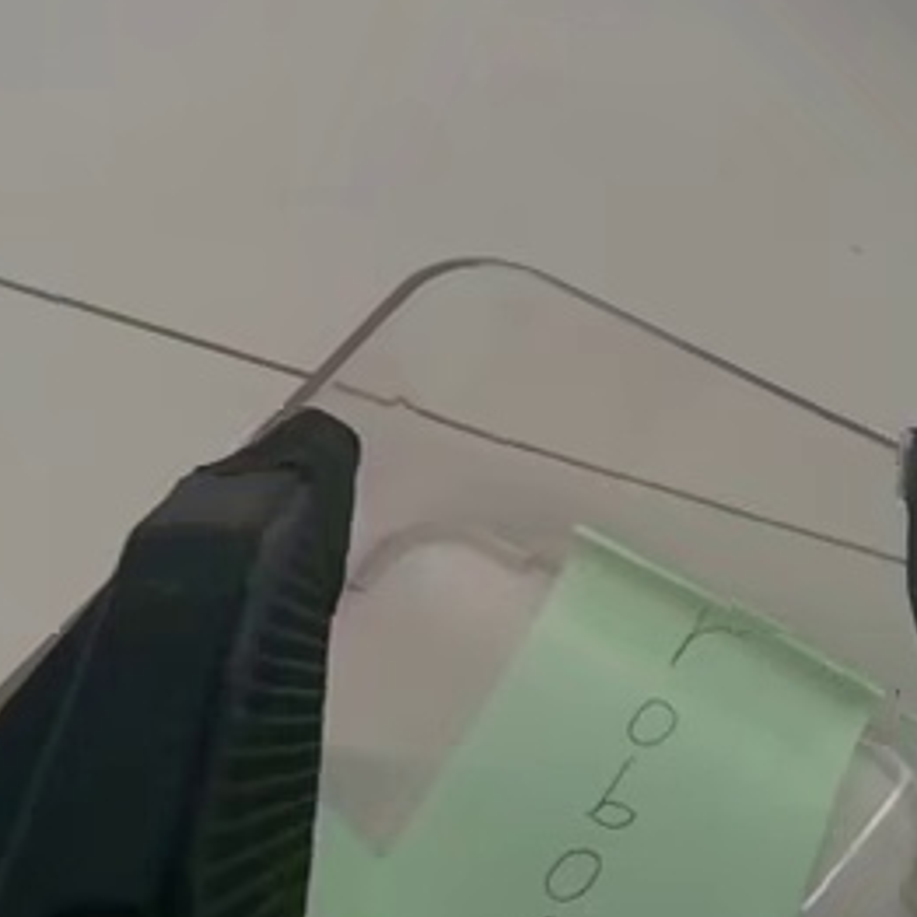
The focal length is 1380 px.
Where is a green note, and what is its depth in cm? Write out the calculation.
Pixel: (614, 845)
Endpoints: (477, 723), (798, 895)
Span in the image = √((798 - 477)² + (895 - 723)²) = 364 px
True span ≈ 4.9 cm
Distance = focal length · true span / span in the image = 1380 · 4.9 / 364 = 18.6 cm
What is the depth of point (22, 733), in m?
0.07
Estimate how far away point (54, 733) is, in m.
0.07
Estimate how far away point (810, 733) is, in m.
0.20
